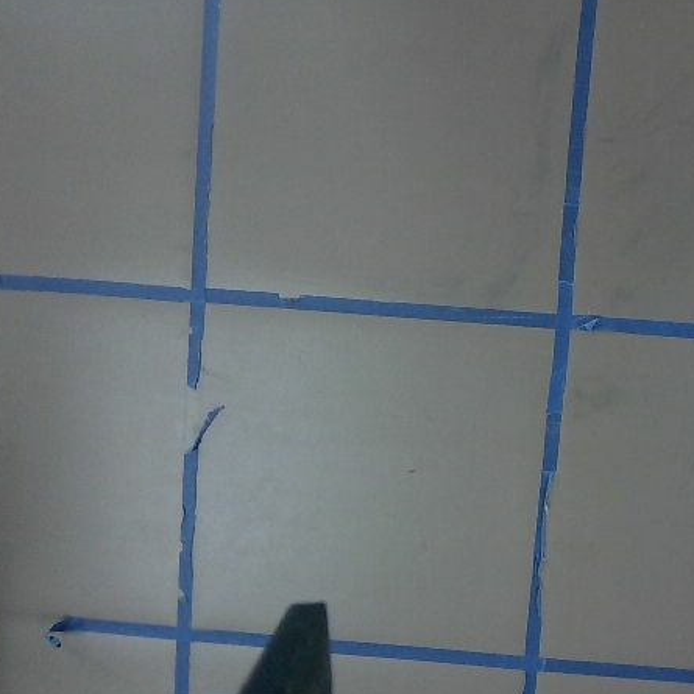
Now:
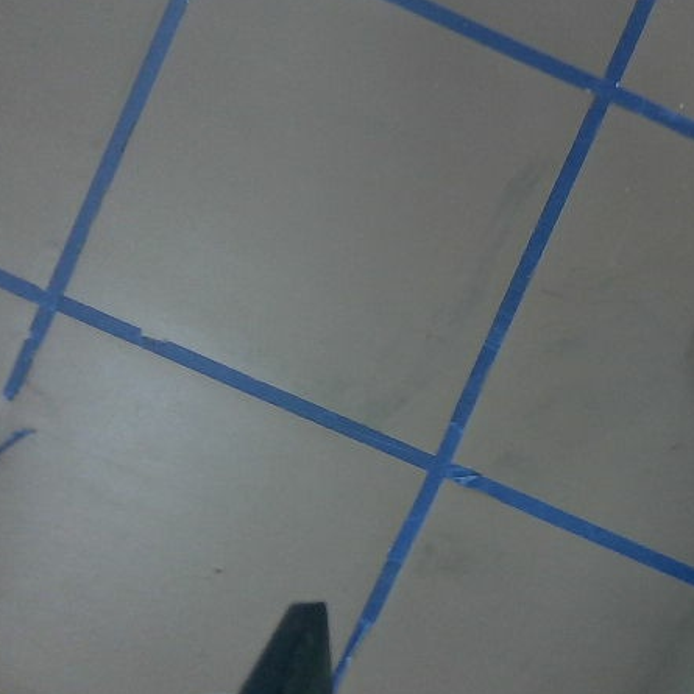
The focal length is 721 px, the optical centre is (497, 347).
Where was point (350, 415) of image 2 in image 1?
[474, 304]
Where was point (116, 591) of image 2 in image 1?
[335, 517]
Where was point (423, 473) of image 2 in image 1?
[551, 332]
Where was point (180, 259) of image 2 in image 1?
[290, 224]
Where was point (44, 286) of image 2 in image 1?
[188, 285]
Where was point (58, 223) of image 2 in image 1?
[182, 230]
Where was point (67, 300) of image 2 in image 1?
[211, 290]
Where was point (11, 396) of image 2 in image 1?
[195, 385]
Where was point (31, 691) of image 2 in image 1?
hidden
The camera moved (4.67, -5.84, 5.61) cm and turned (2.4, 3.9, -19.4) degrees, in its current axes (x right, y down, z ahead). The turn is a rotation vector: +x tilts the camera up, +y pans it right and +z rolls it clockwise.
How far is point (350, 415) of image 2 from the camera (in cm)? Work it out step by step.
In image 1: (474, 304)
Lens distortion: small
With the camera's turn undone = (474, 304) rotated by (-2.4, -3.9, 19.4) degrees = (436, 320)
Shift in y = 320 - 415 = -95 px
Pixels from centre = 320 - 347 = -27 px
Depth = (focal length * move down - pixels from centre * move ahead) / shift = (721 * (-5.84) - (-27) * 5.61) / (-95) = (-4210.64 - (-151.47)) / (-95) = -4059.17 / (-95) = 42.7 cm
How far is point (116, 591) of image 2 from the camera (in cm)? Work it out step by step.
In image 1: (335, 517)
Lens distortion: small
With the camera's turn undone = (335, 517) rotated by (-2.4, -3.9, 19.4) degrees = (227, 478)
Shift in y = 478 - 591 = -113 px
Pixels from centre = 478 - 347 = 131 px
Depth = (focal length * move down - pixels from centre * move ahead) / shift = (721 * (-5.84) - 131 * 5.61) / (-113) = (-4210.64 - 734.91) / (-113) = -4945.55 / (-113) = 43.8 cm
